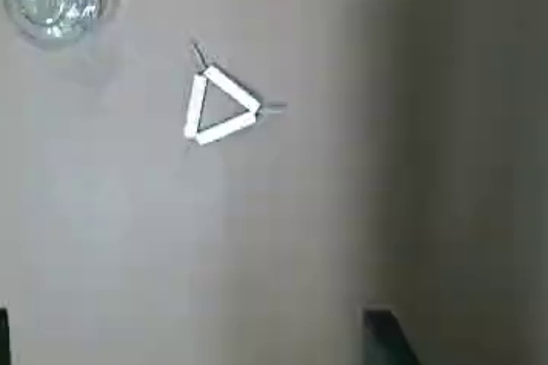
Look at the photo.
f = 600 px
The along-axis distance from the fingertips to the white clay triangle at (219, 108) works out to 38 cm.
